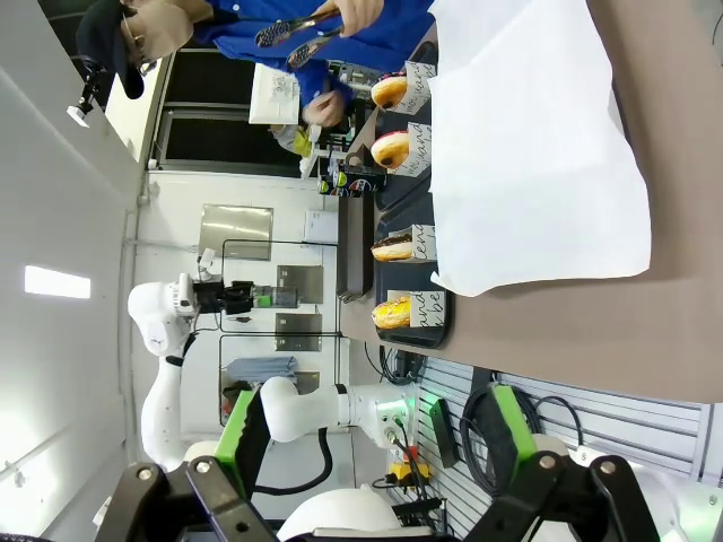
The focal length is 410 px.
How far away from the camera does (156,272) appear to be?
3.18 meters

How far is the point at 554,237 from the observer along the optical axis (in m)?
0.35

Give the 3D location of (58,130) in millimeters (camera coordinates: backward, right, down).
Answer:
(-1789, -1761, -861)

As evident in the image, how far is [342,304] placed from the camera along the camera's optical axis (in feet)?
3.98

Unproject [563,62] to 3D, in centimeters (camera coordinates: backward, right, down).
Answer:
(-30.5, 18.3, -19.7)

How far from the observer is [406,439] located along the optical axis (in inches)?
40.10

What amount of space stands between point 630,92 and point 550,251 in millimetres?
166

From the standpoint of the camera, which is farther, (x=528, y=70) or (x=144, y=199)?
(x=144, y=199)

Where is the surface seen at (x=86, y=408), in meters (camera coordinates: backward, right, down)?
(-2.202, -1.843, 0.863)

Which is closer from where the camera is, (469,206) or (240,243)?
(469,206)

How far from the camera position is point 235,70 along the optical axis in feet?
11.38

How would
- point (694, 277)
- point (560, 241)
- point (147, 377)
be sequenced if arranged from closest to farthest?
point (694, 277)
point (560, 241)
point (147, 377)

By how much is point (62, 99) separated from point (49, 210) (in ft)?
2.17

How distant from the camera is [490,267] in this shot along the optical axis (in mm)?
424

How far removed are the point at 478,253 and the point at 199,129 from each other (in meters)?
3.61

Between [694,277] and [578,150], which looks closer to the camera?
[694,277]

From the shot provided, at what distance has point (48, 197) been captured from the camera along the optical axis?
1803mm

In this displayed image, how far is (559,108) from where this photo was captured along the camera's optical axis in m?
0.32

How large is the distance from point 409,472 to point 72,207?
2419 millimetres

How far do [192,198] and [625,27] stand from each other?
3.53 meters

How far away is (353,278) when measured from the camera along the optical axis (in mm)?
1054

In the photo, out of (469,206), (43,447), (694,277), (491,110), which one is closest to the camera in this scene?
(694,277)

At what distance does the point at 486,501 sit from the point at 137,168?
11.131ft
